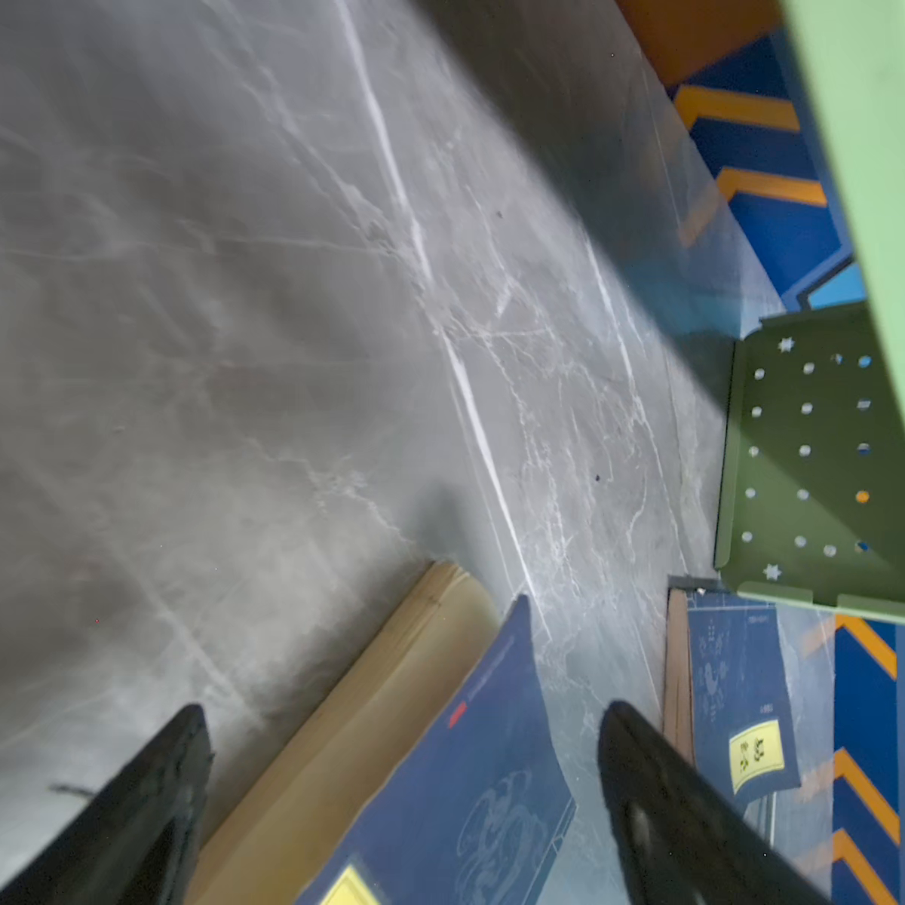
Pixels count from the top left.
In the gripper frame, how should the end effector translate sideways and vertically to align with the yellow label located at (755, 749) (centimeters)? You'd move 25.0 centimeters right and 25.4 centimeters down.
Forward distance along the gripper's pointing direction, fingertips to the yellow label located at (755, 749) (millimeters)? Roughly 166 millimeters.
